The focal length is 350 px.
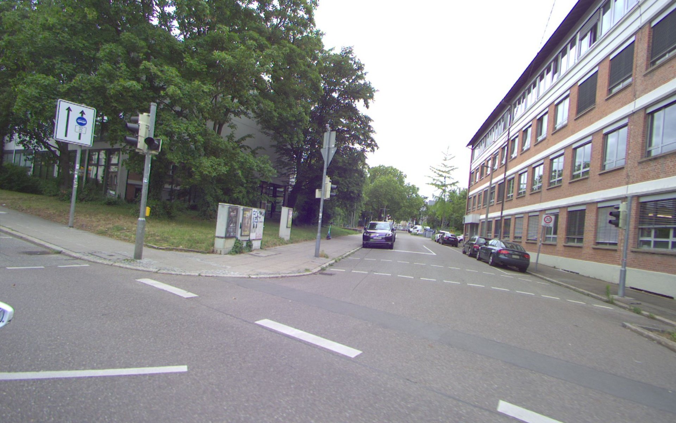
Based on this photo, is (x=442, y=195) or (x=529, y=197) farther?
(x=442, y=195)

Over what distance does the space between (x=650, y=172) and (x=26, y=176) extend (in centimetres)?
3784

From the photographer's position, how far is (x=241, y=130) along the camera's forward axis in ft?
101

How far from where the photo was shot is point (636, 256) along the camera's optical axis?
14.6m

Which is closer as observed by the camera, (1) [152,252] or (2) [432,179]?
(1) [152,252]

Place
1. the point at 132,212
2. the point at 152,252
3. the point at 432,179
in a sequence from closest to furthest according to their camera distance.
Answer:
the point at 152,252 < the point at 132,212 < the point at 432,179

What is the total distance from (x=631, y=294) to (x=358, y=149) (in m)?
23.0

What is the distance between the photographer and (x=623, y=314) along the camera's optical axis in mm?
9069

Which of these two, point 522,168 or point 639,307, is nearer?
point 639,307

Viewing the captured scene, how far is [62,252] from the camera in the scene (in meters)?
7.79

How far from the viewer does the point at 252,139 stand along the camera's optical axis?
31784 millimetres

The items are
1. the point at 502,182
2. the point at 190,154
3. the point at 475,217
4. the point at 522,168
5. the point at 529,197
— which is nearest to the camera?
the point at 190,154

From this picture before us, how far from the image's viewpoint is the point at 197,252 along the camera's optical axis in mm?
10005

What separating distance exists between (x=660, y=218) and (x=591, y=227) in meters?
2.72

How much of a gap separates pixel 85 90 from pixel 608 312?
17793 mm

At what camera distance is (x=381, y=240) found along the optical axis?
21250 mm

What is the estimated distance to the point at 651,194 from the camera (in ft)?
45.8

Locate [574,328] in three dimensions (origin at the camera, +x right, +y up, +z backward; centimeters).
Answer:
(448, -196, -661)

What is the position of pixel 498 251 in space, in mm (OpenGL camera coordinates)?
(8118, -1524, -17814)

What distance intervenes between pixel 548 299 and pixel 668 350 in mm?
3787

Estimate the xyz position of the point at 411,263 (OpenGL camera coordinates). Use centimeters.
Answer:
(306, -173, -1479)

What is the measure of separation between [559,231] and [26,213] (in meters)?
27.7

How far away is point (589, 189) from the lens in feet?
61.3
